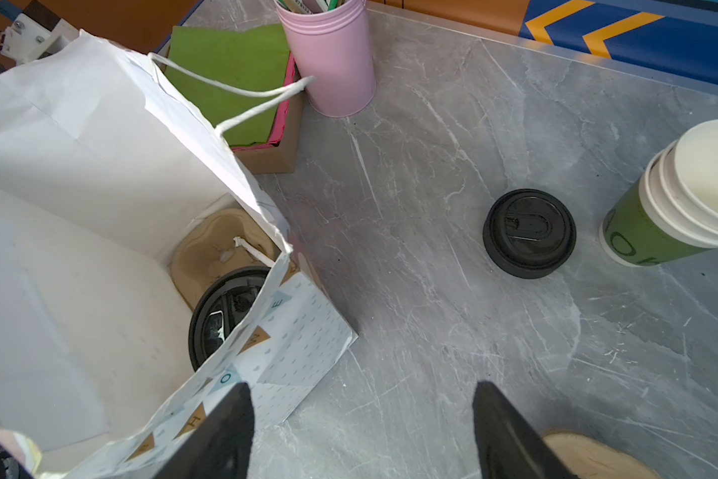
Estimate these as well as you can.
- Moving at the same steady speed straight from the camera, which could the gripper reach first, the loose black plastic lid or the takeout coffee?
= the takeout coffee
- If every pixel's y is replaced by the image height minus y, which side of the takeout coffee does the loose black plastic lid land on, right or left?
= right
- If you kept only the pixel columns with index below width / 2, would the loose black plastic lid still be visible?
= no
- Which vertical edge of the picture, right or left, is nearest to the takeout coffee?
= left
